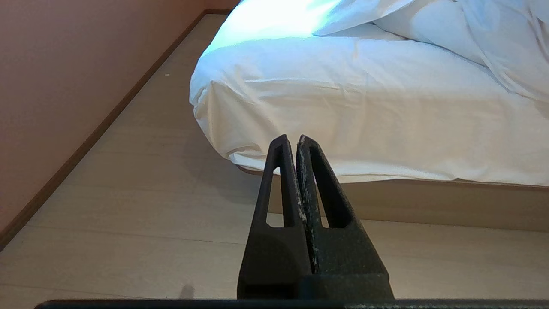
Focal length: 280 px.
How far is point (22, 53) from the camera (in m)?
0.958
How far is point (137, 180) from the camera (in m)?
1.126
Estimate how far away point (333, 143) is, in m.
0.683
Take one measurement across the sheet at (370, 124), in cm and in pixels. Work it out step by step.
Physical span ≈ 38.1 cm
Endpoints: (361, 181), (387, 33)
Span in pixels = √((387 − 361)² + (181 − 33)²) = 150 px
